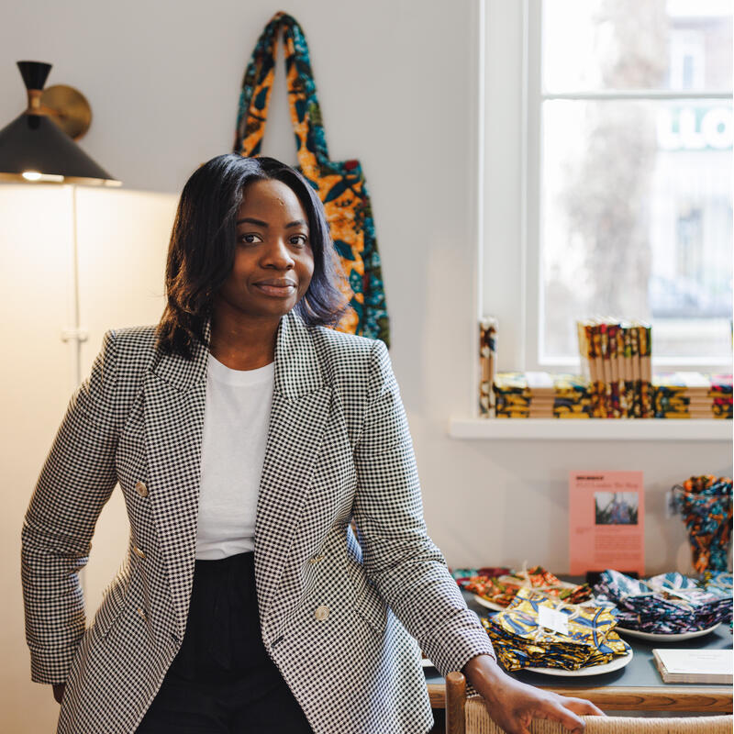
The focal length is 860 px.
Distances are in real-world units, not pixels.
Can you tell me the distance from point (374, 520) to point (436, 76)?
3.91ft

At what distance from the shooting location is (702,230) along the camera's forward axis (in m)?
2.40

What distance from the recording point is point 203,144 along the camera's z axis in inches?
83.7

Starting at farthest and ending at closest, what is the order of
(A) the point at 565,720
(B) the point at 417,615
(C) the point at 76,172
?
(C) the point at 76,172, (B) the point at 417,615, (A) the point at 565,720

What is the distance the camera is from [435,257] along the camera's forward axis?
2.12 meters

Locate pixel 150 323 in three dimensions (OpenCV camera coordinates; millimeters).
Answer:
(-556, -112, 2197)

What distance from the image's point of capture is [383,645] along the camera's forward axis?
138cm

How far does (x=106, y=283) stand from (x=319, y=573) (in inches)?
44.5

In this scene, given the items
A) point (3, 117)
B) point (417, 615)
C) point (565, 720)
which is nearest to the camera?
point (565, 720)

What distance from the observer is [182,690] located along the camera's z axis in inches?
51.9

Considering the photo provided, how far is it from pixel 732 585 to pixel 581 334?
27.6 inches

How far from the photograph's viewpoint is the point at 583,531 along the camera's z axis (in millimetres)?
2117

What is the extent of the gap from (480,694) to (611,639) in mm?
587

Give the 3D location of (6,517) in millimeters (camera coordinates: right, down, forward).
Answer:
(-933, 391, 2223)

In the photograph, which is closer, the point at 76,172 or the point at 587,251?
the point at 76,172

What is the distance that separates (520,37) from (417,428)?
3.57ft

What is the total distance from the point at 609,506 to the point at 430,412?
1.63ft

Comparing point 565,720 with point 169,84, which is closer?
point 565,720

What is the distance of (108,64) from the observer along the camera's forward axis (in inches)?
83.2

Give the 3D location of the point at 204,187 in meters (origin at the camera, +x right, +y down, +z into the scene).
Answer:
(-0.26, -0.28, 1.35)

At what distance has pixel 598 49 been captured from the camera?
7.68ft

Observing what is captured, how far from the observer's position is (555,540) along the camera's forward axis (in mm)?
2221

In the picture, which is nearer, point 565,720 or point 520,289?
point 565,720
